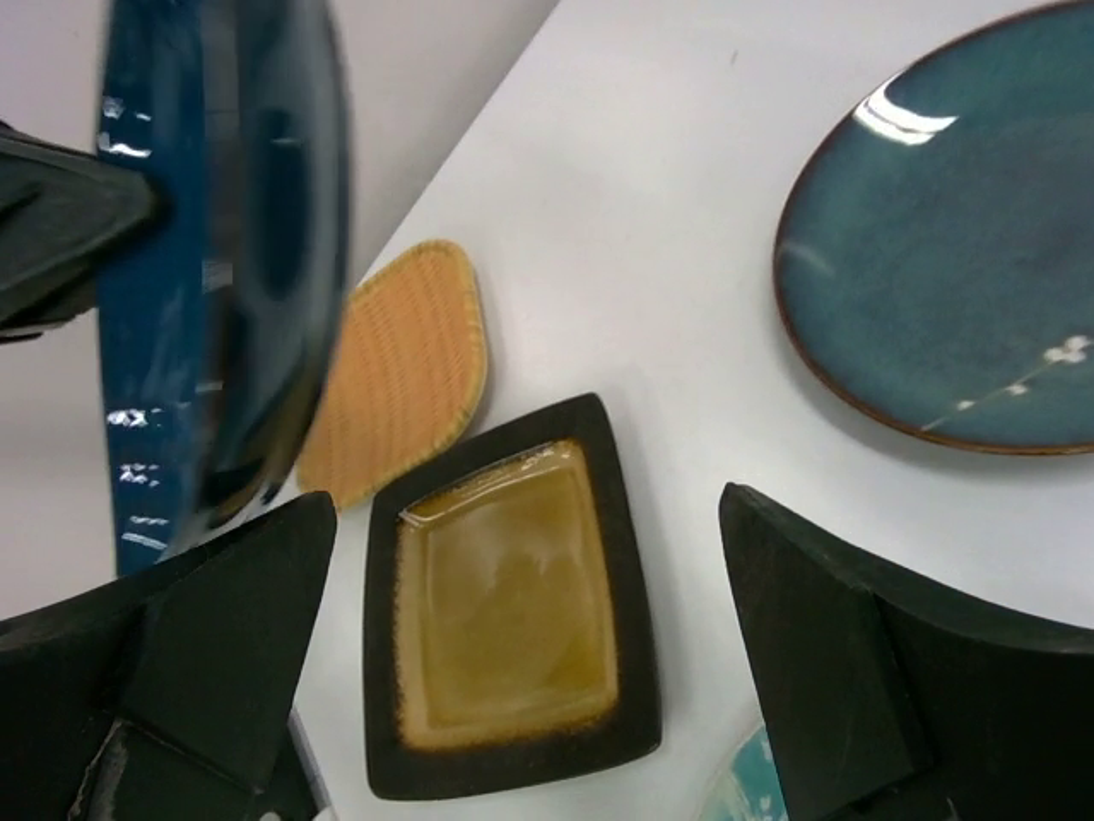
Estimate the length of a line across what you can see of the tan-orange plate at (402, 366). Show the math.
Actual span ≈ 20.5 cm
Edges: (368, 497), (449, 241)
Apparent span = √((449 - 368)² + (497 - 241)²) = 269 px
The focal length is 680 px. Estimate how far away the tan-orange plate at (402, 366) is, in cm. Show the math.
Depth = focal length × actual span / apparent span = 680 × 20.5 / 269 = 51.8 cm
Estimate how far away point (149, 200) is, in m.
0.202
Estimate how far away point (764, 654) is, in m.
0.122
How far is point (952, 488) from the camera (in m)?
0.283
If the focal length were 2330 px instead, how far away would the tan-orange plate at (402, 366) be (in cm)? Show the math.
Depth = focal length × actual span / apparent span = 2330 × 20.5 / 269 = 177.6 cm
